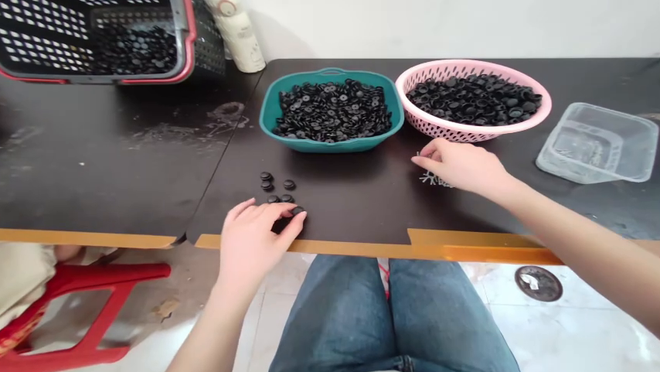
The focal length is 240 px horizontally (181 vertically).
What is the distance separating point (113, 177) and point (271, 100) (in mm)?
317

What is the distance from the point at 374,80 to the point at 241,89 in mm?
304

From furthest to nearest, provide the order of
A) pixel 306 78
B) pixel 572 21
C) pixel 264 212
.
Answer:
pixel 572 21 > pixel 306 78 > pixel 264 212

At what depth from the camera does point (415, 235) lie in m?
0.335

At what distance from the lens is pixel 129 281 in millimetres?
882

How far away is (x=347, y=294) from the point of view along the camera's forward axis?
45.7cm

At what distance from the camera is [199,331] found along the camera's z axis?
280mm

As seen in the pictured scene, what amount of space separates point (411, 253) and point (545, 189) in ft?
0.852

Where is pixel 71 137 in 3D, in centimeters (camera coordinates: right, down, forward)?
(-50.9, -13.0, 47.9)

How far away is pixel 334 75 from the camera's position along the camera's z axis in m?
0.416

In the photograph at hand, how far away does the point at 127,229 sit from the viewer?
366 millimetres

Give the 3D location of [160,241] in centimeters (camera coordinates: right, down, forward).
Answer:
(-22.9, 9.7, 35.0)

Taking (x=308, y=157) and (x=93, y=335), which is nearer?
(x=308, y=157)

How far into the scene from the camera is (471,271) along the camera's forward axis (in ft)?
2.953

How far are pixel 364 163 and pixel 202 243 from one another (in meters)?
0.286

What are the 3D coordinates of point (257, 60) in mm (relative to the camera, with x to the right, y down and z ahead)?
(-166, -382, 521)

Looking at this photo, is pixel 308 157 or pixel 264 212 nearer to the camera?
pixel 264 212

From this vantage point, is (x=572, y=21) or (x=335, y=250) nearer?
(x=335, y=250)

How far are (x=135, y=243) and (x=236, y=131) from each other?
274mm

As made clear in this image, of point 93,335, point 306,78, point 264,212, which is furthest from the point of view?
point 93,335

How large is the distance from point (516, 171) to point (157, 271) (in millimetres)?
1294

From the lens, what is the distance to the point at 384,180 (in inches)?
15.27

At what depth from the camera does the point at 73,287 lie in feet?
2.173
